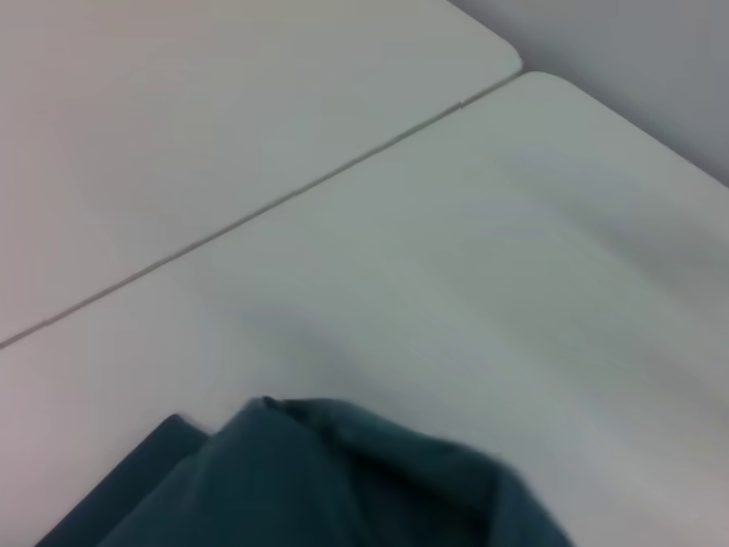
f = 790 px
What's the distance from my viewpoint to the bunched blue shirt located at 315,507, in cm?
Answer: The depth is 32.9 centimetres.
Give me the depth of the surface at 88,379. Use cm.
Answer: Maybe 35.2 centimetres.
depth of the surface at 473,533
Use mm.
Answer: Approximately 334 millimetres.
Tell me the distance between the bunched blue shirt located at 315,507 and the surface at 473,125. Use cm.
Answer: Looks like 31.9 centimetres.
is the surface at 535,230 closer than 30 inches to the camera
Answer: Yes
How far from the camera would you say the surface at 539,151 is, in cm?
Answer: Close to 55.5 centimetres.
